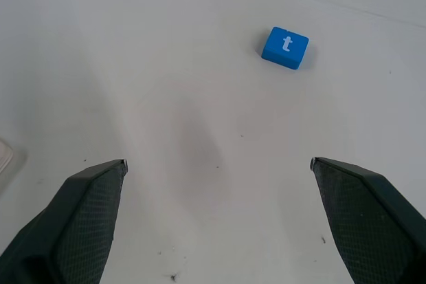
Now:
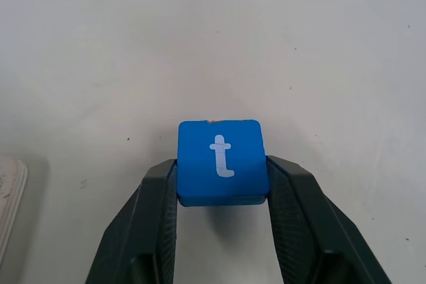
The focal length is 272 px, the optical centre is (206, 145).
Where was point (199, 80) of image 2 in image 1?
[173, 136]
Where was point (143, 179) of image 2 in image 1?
on the gripper
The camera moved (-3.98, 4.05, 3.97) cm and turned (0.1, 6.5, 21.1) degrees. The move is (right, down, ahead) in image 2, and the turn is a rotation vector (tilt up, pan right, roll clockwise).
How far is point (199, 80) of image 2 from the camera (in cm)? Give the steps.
In image 1: (173, 136)
Lens distortion: small
Corrected for the turn = (173, 136) rotated by (-0.1, -6.5, -21.1) degrees = (141, 155)
Parallax in y = 155 - 80 = 75 px
Pixels from centre = 155 - 145 = 10 px
Depth = (focal length · move down - pixels from centre · move ahead) / parallax = (272 · 4.05 - 10 · 3.97) / 75 = (1101.6 - 39.7) / 75 = 1061.9 / 75 = 14.2 cm
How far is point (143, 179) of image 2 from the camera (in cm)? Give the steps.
In image 1: it moves with the camera, so can't triangulate
Depth by eye ≈ 7.6 cm
